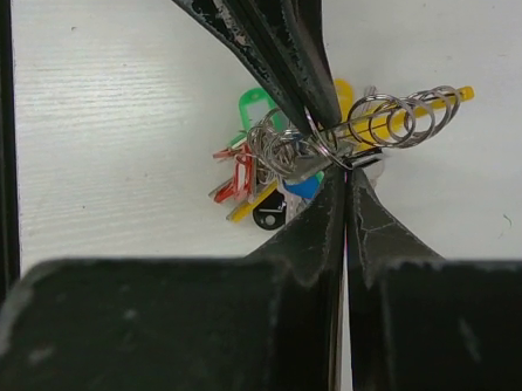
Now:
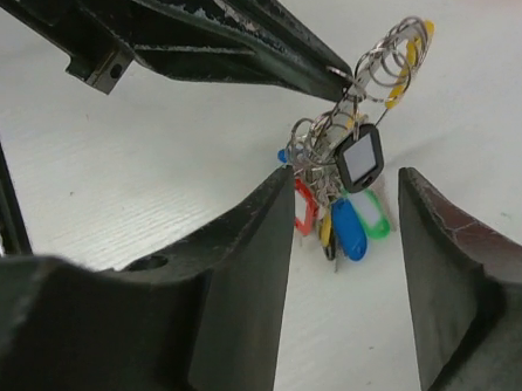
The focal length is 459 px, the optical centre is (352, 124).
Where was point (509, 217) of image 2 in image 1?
[510, 221]
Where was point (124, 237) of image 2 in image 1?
[117, 96]
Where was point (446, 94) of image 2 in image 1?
[497, 74]
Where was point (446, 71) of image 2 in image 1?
[506, 51]
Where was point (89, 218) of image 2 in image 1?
[85, 62]
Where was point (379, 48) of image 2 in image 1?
moved
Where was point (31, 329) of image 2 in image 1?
on the gripper
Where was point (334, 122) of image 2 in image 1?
moved
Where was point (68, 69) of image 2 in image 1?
moved
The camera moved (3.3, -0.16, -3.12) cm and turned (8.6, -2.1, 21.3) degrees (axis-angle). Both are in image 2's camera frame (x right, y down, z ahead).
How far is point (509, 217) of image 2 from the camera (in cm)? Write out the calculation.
Match in image 1: (510, 221)
Lens distortion: small
With the camera's turn undone = (510, 221) rotated by (-8.6, 2.1, -21.3) degrees = (573, 224)
Parallax in x = 573 - 509 = 64 px
Pixels from centre = 573 - 352 = 221 px
Depth = (focal length × move right - pixels from centre × move ahead) / parallax = (459 × 3.3 - 221 × (-3.12)) / 64 = (1514.7 - (-689.52)) / 64 = 2204.22 / 64 = 34.4 cm
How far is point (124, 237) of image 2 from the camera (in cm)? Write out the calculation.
Match in image 1: (117, 96)
Lens distortion: small
With the camera's turn undone = (117, 96) rotated by (-8.6, 2.1, -21.3) degrees = (152, 248)
Parallax in x = 152 - 124 = 28 px
Pixels from centre = 152 - 352 = -200 px
Depth = (focal length × move right - pixels from centre × move ahead) / parallax = (459 × 3.3 - (-200) × (-3.12)) / 28 = (1514.7 - 624) / 28 = 890.7 / 28 = 31.8 cm
